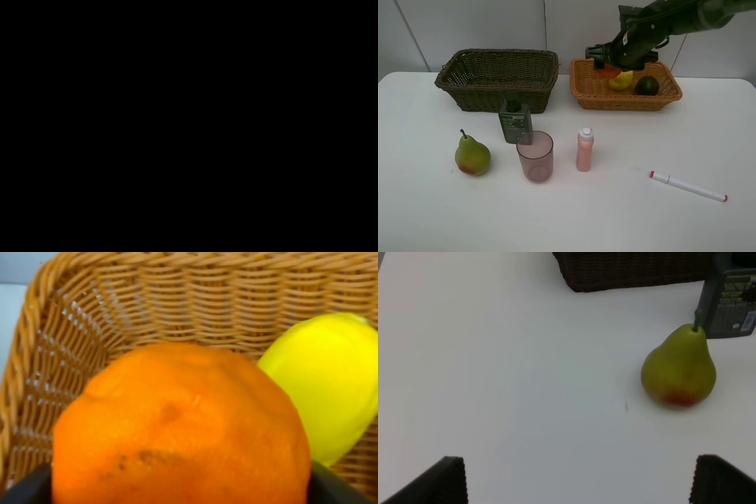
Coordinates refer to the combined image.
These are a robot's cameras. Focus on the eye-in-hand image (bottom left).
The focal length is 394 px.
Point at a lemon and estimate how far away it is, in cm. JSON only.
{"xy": [329, 380], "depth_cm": 17.4}
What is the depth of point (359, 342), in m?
0.174
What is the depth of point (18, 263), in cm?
27.1
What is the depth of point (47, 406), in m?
0.208
